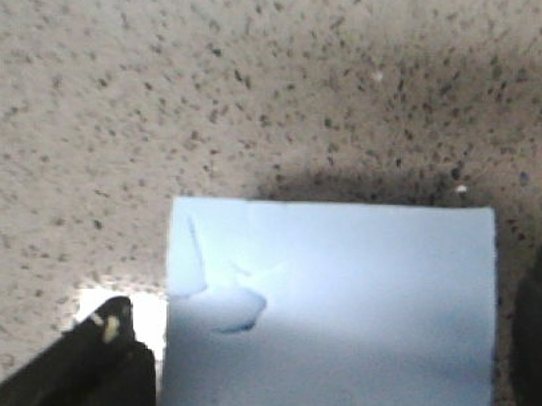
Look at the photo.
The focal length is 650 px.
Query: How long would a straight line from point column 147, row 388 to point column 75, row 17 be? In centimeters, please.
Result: ~12 cm
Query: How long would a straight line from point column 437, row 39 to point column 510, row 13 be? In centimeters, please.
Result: ~2 cm
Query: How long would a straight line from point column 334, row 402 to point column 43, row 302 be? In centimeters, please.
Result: ~11 cm
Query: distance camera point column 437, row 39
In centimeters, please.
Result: ~18 cm
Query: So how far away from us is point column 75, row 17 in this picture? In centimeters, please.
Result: ~19 cm
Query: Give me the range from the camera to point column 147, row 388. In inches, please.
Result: ~5 in
